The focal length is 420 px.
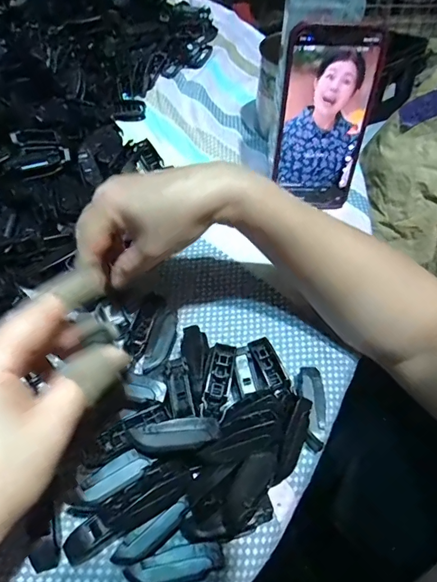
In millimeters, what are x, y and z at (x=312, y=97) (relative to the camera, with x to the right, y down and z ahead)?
(79, -162, 353)

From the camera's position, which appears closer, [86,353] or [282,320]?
[86,353]

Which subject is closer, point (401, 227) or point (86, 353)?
point (86, 353)

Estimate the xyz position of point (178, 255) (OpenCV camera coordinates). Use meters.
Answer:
(-0.037, -0.032, 0.386)

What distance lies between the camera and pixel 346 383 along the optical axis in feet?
1.05

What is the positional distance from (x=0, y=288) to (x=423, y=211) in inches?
38.41

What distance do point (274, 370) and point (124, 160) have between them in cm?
26.2

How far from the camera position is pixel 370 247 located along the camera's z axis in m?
0.30

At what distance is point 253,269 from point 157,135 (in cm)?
21.9

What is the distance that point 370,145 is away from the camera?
106.8 centimetres

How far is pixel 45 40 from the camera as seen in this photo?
0.47m

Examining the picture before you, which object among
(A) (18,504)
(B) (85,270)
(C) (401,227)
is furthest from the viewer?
(C) (401,227)

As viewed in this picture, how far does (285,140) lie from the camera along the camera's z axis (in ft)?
1.24

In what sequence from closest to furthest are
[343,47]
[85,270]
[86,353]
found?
[86,353] < [85,270] < [343,47]

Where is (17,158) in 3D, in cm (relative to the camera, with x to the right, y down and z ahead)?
(-18.5, -12.2, 39.0)

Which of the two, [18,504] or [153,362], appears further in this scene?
[153,362]

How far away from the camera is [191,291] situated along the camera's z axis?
1.192 ft

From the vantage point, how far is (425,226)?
103.4cm

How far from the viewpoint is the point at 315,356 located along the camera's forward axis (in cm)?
32.8

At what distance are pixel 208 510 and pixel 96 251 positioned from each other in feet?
0.58

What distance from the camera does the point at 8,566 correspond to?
0.807 feet

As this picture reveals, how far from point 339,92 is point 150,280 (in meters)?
0.22

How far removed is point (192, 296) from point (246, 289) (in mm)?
47
